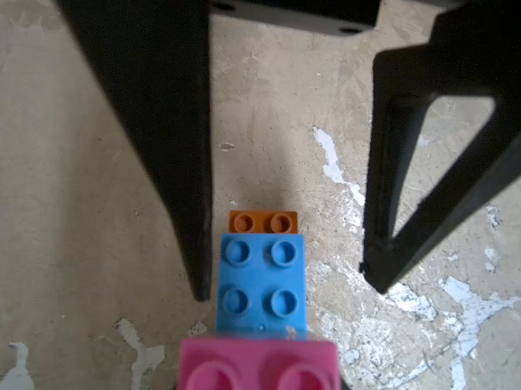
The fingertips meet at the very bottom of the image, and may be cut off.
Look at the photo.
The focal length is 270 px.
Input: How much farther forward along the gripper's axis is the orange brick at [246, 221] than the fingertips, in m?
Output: 0.044m
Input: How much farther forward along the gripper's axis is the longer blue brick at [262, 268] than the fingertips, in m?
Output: 0.020m
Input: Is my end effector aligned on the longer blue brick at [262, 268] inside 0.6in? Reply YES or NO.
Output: NO
